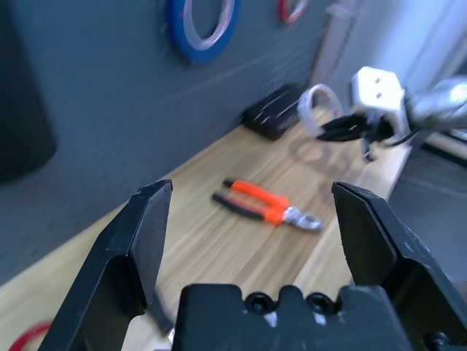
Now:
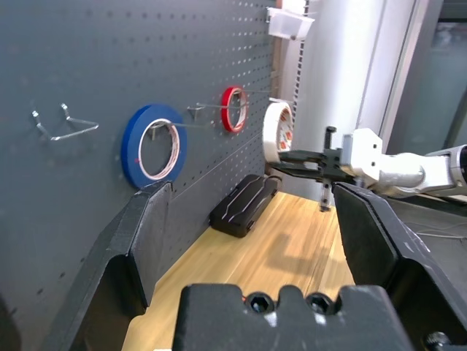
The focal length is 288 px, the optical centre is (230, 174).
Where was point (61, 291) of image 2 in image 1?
[92, 140]
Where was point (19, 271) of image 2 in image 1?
[53, 103]
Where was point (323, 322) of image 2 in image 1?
on the gripper
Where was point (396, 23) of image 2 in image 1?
out of view
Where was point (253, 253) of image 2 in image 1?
[282, 157]
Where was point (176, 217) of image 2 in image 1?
[211, 102]
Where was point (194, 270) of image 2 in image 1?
[220, 162]
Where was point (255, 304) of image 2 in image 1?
on the gripper
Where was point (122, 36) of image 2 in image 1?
out of view
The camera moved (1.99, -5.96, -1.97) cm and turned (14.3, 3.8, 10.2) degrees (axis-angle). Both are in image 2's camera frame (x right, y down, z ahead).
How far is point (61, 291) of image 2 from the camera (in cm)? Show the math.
Same point in image 1: (92, 140)
Lens distortion: small
Without the rotation = (92, 140) rotated by (-14.3, -3.8, -10.2) degrees = (68, 240)
Parallax in y = 240 - 291 = -51 px
Pixels from centre = 240 - 174 = 66 px
Depth = (focal length × move down - pixels from centre × move ahead) / parallax = (288 × (-5.96) - 66 × (-1.97)) / (-51) = (-1716.48 - (-130.02)) / (-51) = -1586.46 / (-51) = 31.1 cm
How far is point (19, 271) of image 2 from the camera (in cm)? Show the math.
Same point in image 1: (53, 103)
Lens distortion: small
Without the rotation = (53, 103) rotated by (-14.3, -3.8, -10.2) degrees = (25, 209)
Parallax in y = 209 - 271 = -62 px
Pixels from centre = 209 - 174 = 35 px
Depth = (focal length × move down - pixels from centre × move ahead) / parallax = (288 × (-5.96) - 35 × (-1.97)) / (-62) = (-1716.48 - (-68.95)) / (-62) = -1647.53 / (-62) = 26.6 cm
